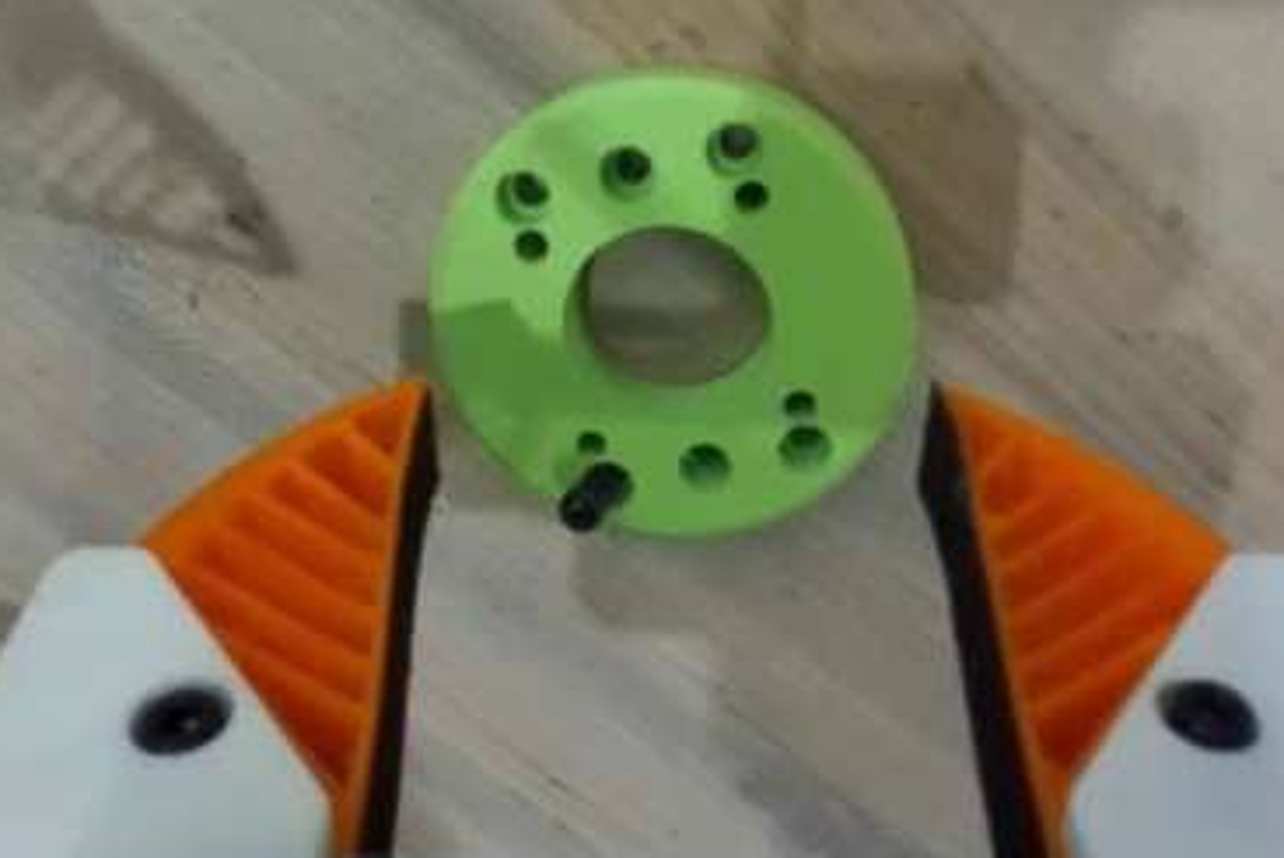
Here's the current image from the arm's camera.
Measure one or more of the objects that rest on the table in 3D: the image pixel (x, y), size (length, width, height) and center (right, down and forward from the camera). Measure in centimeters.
1. green round disc: [746, 162], [8.8, 8.7, 1.8], [0.6, -2.4, 24.5] cm

